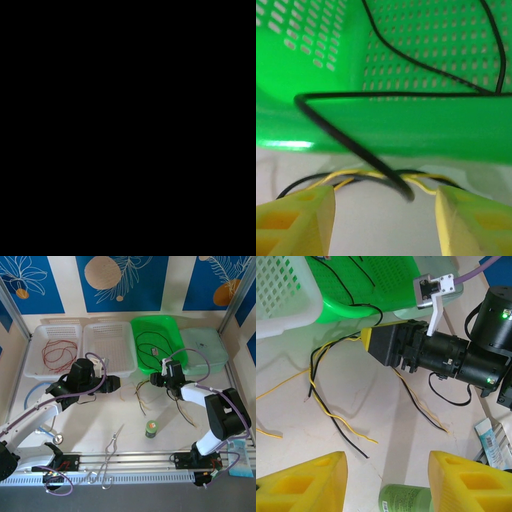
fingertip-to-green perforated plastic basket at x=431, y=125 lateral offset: right: 1.2 centimeters
